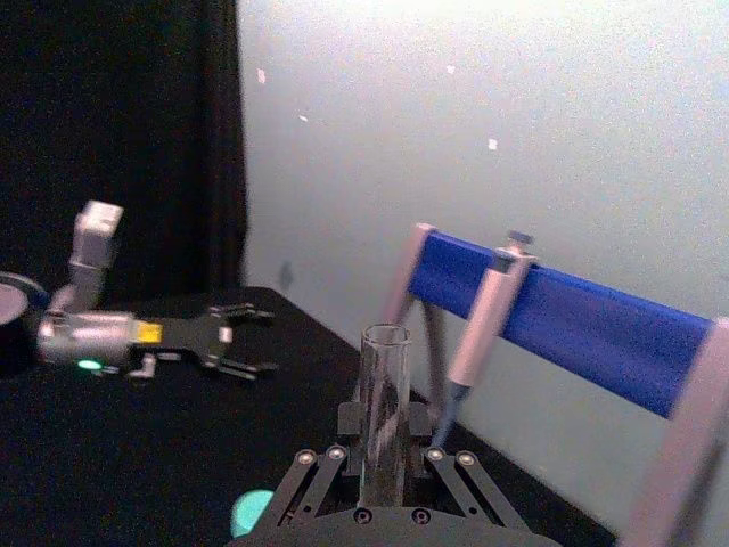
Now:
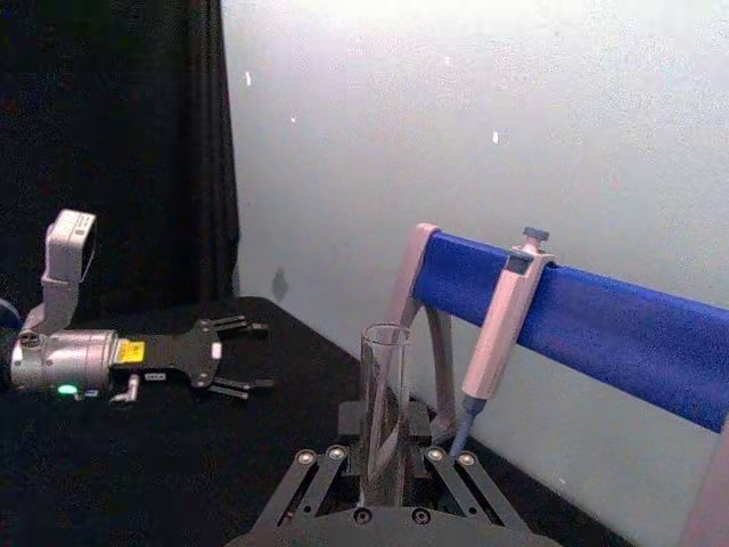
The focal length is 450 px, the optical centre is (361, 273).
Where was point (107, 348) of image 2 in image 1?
[127, 328]
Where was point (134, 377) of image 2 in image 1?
[149, 356]
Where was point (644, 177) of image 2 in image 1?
[624, 187]
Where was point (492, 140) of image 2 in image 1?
[487, 147]
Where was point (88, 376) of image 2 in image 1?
[109, 354]
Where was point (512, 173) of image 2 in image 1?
[505, 178]
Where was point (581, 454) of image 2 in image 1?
[561, 442]
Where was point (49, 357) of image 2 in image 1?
[75, 334]
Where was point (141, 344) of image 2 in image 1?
[159, 326]
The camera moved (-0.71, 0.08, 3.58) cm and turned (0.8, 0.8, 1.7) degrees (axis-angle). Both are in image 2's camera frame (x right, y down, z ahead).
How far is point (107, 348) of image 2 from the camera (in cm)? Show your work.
Same point in image 1: (127, 328)
Lens distortion: small
With the camera's turn undone = (127, 328) rotated by (-0.8, -0.8, -1.7) degrees = (120, 342)
Disparity in x = 120 − 107 = 13 px
Pixels from centre = 120 − 361 = -241 px
Depth = (focal length × move right − pixels from centre × move ahead) ÷ disparity = (450 × (-0.71) − (-241) × 3.58) ÷ 13 = (-319.5 − (-862.78)) ÷ 13 = 543.28 ÷ 13 = 41.8 cm
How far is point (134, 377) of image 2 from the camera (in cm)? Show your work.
Same point in image 1: (149, 356)
Lens distortion: small
With the camera's turn undone = (149, 356) rotated by (-0.8, -0.8, -1.7) degrees = (143, 370)
Disparity in x = 143 − 134 = 9 px, too small to triangulate
Depth ≈ 41.6 cm
